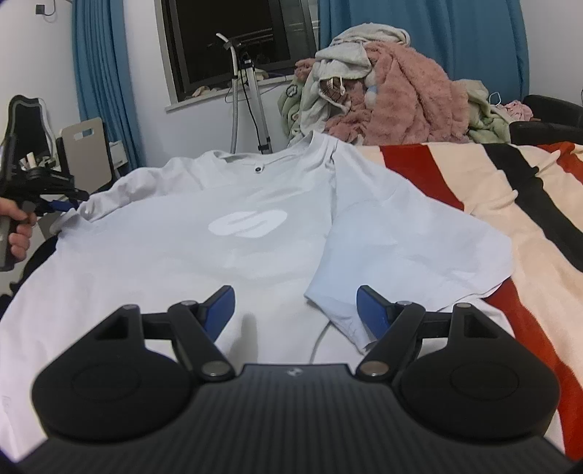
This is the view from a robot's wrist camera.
Along the viewing direction, how far away is the spot at (402,90) in millimeters? Tell me briefly. Answer: I'd say 826 millimetres.
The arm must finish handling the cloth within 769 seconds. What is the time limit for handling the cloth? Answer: 769 seconds
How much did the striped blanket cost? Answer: I can't tell its price from the photo.
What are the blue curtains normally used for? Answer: They are used to cover a window and block light or give privacy.
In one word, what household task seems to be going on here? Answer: Bedmaking
Give me the range from the camera to the striped blanket @ (510,190). Report lengths in millimeters. Tell me briefly. Answer: That's 310 millimetres.
